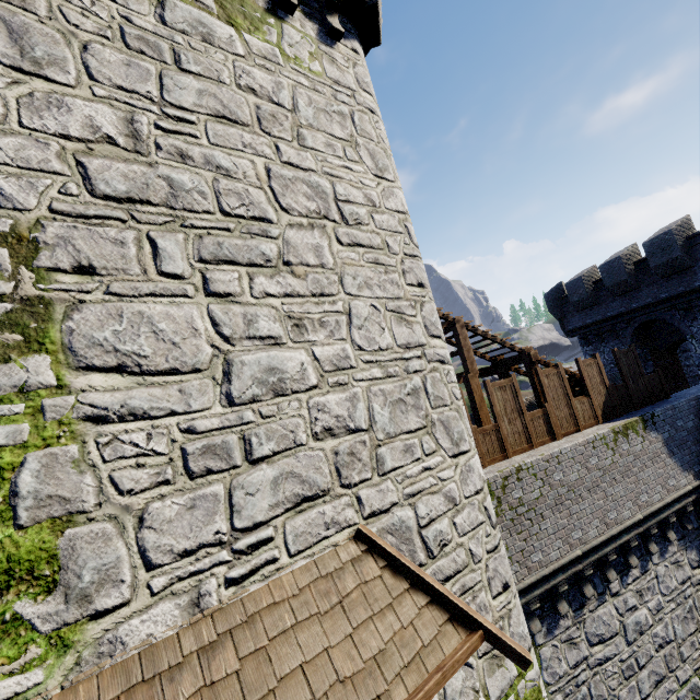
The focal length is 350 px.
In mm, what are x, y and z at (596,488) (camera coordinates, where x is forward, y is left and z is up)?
(9695, -6832, -3833)

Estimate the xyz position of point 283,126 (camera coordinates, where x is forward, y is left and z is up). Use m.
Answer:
(5.23, 0.99, 3.35)

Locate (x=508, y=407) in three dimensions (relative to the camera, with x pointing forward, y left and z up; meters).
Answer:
(10.09, -4.56, -1.66)

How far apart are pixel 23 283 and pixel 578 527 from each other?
468 inches

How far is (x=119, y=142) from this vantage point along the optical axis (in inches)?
148

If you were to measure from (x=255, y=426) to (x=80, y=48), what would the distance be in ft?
14.7

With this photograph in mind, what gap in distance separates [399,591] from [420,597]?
0.26m

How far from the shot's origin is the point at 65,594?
2619 millimetres

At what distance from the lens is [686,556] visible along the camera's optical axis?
11031 mm

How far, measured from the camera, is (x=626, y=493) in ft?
33.0

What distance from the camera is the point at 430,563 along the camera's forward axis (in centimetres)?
465

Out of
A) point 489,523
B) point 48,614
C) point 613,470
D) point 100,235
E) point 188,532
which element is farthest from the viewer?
point 613,470

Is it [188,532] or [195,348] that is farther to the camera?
[195,348]

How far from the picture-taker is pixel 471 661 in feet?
15.2

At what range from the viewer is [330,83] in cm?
618

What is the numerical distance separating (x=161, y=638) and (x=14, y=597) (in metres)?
1.10

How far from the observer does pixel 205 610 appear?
3092mm

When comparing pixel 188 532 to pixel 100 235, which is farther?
pixel 100 235

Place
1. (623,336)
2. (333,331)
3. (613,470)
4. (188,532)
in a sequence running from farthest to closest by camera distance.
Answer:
(623,336) → (613,470) → (333,331) → (188,532)

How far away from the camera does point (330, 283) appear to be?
4.95 metres

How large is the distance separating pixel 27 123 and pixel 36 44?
3.21ft

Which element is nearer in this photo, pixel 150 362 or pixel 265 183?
pixel 150 362

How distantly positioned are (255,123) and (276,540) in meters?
5.36
